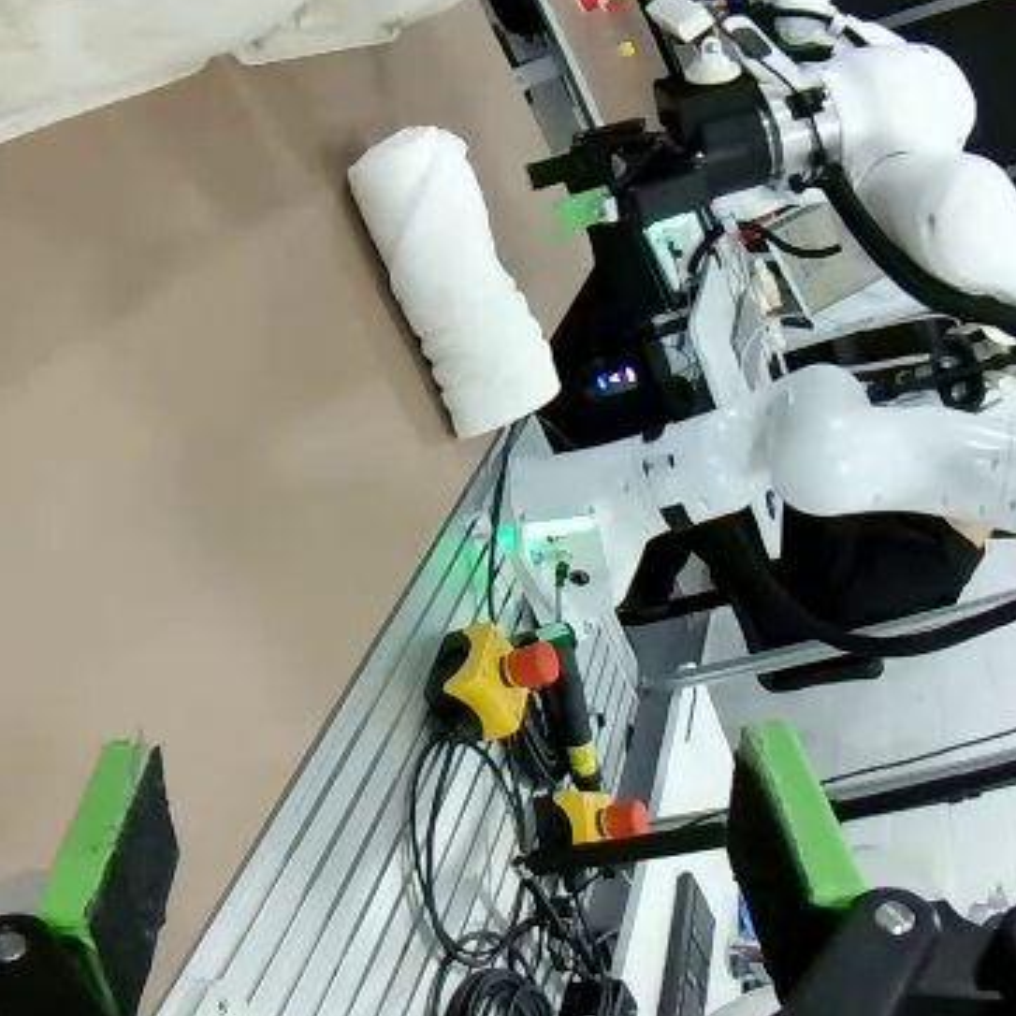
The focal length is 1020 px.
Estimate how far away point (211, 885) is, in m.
0.402
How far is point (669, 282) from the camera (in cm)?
204.2
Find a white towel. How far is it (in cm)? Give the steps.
Location: (453, 312)
Endpoints: (394, 137), (512, 419)
Apparent size = √((512 − 394)² + (419 − 137)²) = 306 px
Real size ≈ 20.5 cm
Distance from the camera = focal length × real size ÷ apparent size = 1020 × 20.5 ÷ 306 = 68.3 cm
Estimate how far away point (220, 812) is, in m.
0.420
